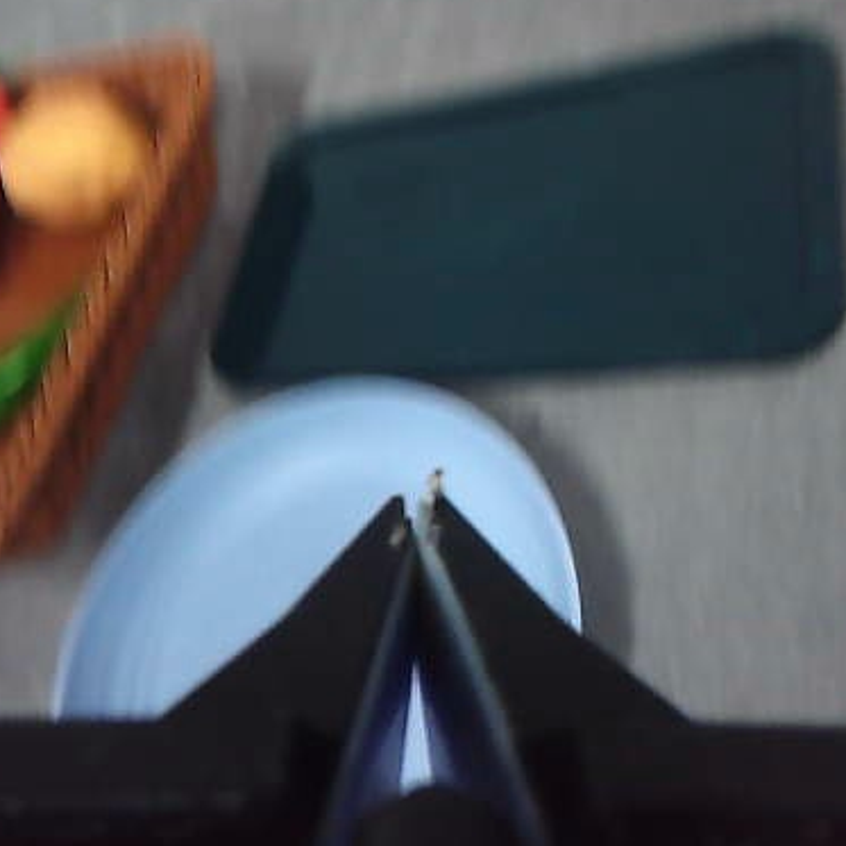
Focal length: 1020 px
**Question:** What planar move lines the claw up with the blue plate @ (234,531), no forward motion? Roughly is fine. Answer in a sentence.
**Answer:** Depth aside, aligning with the blue plate needs a move of 7 centimeters left and 15 centimeters down.

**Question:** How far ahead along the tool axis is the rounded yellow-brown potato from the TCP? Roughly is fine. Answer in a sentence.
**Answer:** Along the tool axis, the rounded yellow-brown potato sits beyond the tool tip by 38 centimeters.

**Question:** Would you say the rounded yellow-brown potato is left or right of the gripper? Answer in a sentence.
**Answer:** From the hand's current position, the rounded yellow-brown potato is to the left.

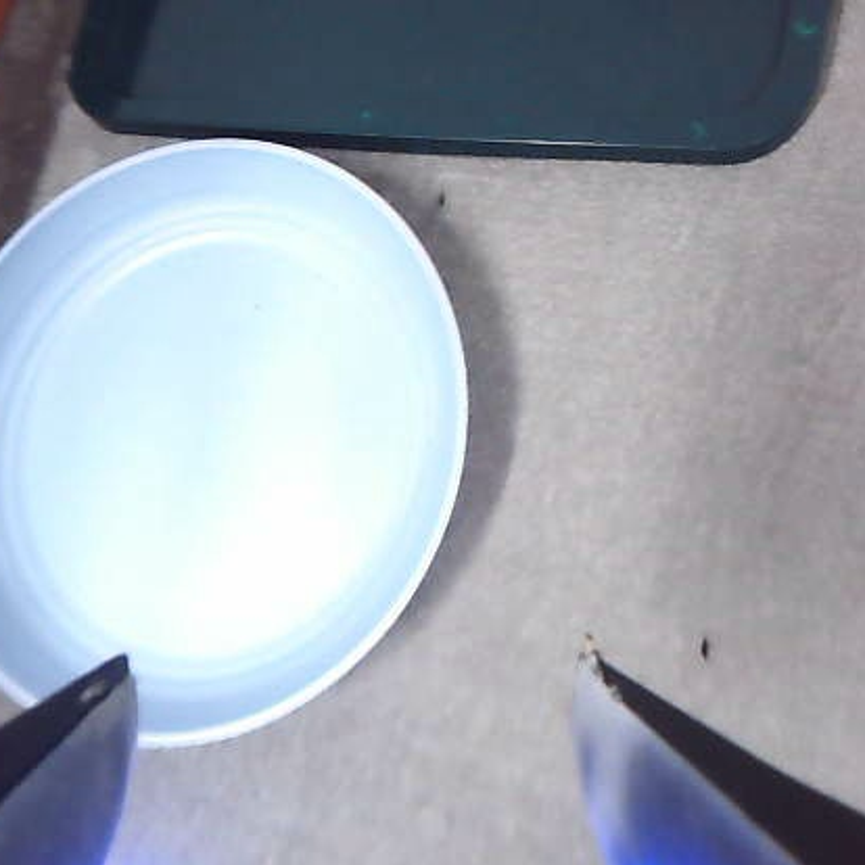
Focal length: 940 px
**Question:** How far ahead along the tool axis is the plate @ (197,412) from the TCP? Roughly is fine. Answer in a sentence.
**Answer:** Along the tool axis, the plate sits beyond the tool tip by 21 centimeters.

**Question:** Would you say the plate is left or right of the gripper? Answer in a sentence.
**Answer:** From the hand's current position, the plate is to the left.

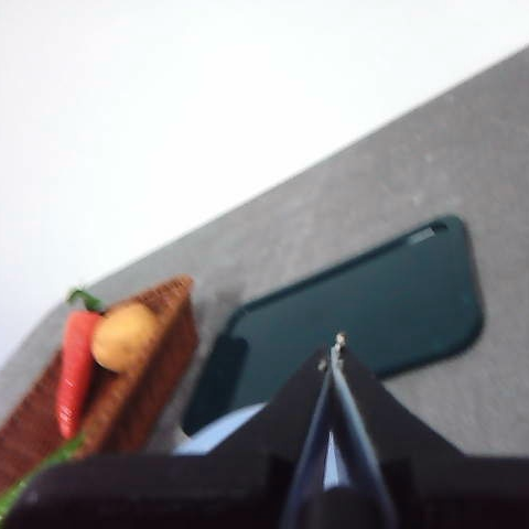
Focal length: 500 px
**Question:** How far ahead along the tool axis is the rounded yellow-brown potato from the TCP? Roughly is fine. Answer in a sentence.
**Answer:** Along the tool axis, the rounded yellow-brown potato sits beyond the tool tip by 34 centimeters.

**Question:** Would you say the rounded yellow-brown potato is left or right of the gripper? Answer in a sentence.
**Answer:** From the hand's current position, the rounded yellow-brown potato is to the left.

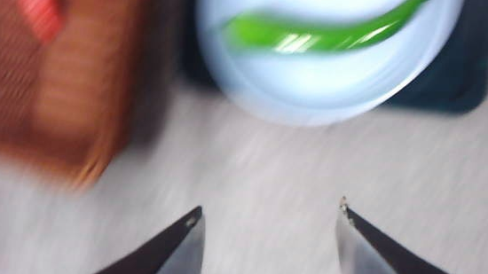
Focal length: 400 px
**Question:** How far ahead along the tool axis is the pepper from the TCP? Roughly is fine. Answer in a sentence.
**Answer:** Along the tool axis, the pepper sits beyond the tool tip by 21 centimeters.

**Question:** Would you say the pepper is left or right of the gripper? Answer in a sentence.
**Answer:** From the hand's current position, the pepper is to the left.

